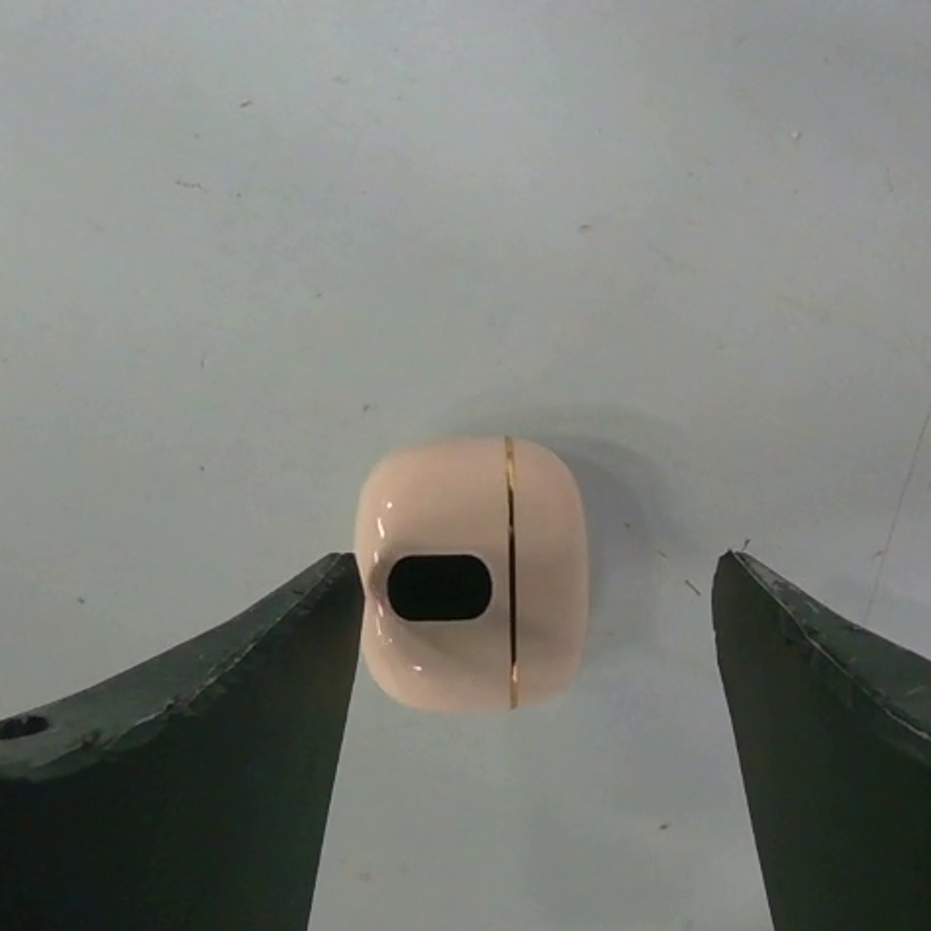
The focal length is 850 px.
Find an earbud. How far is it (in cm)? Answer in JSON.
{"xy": [473, 559], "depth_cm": 15.2}
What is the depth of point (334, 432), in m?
0.171
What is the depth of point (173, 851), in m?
0.073
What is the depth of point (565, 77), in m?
0.170
